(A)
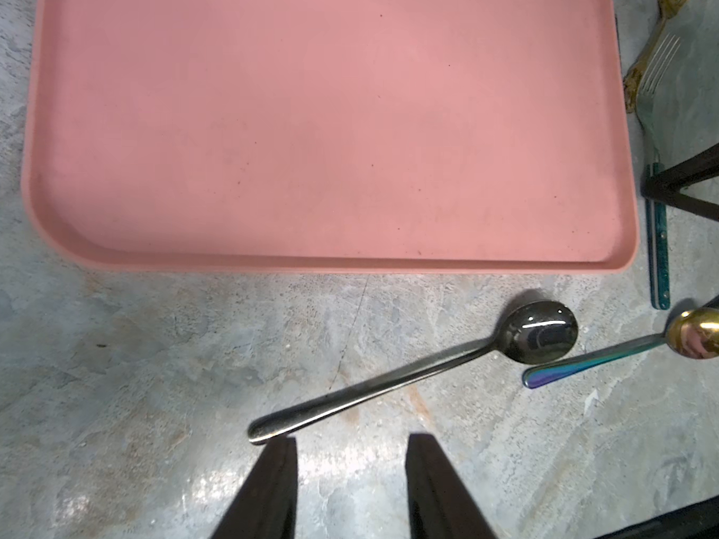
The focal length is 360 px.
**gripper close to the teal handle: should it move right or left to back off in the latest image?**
left

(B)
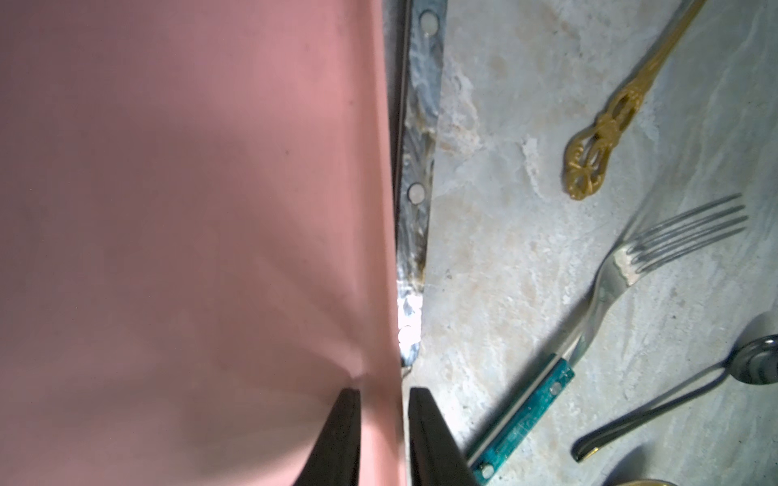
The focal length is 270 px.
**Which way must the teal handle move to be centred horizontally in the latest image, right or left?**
left

